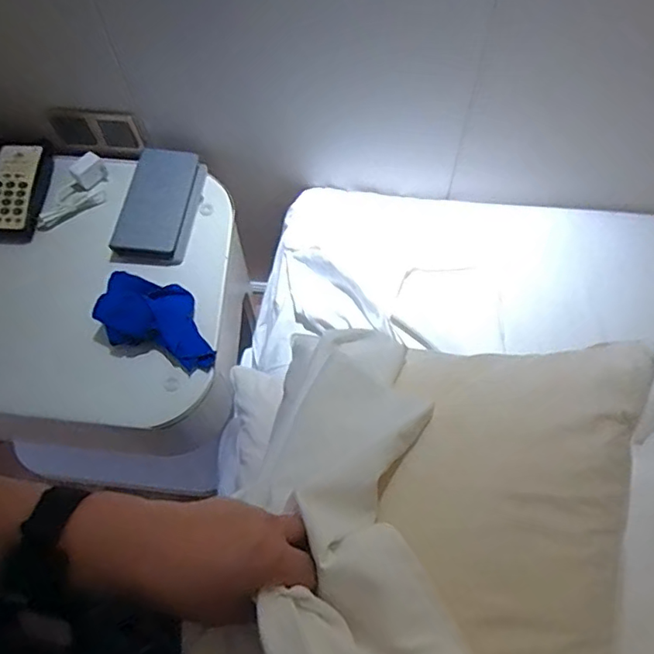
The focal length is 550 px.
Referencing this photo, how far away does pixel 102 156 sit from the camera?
44.03 inches

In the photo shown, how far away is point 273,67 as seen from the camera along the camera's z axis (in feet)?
3.471

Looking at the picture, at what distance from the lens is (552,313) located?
41.04 inches

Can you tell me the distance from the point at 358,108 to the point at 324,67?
0.120 metres

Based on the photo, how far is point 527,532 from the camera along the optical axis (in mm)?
468

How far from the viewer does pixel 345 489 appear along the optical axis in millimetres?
438

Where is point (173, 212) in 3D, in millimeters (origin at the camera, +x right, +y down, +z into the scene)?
(-282, -211, 1021)

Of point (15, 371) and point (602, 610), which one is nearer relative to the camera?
point (602, 610)

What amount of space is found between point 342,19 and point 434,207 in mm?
393

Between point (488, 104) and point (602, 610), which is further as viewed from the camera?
point (488, 104)

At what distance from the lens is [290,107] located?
115.4 cm

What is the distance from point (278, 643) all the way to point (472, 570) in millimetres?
180

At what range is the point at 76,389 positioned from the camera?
0.914 m

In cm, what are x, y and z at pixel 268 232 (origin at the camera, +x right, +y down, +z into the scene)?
(-14.8, -24.0, 140.2)

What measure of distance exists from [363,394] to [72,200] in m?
0.806

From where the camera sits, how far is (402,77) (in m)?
1.016

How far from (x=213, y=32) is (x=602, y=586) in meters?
0.984

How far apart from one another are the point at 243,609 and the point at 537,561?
0.247 m

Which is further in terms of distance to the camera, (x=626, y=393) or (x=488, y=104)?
(x=488, y=104)

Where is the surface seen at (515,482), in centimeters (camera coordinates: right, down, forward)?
(16.2, 13.4, 47.6)

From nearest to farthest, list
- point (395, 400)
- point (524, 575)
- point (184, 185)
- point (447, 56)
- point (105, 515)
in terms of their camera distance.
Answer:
point (105, 515) → point (524, 575) → point (395, 400) → point (447, 56) → point (184, 185)

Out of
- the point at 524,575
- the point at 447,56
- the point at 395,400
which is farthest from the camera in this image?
the point at 447,56

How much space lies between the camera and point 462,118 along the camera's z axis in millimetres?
1016
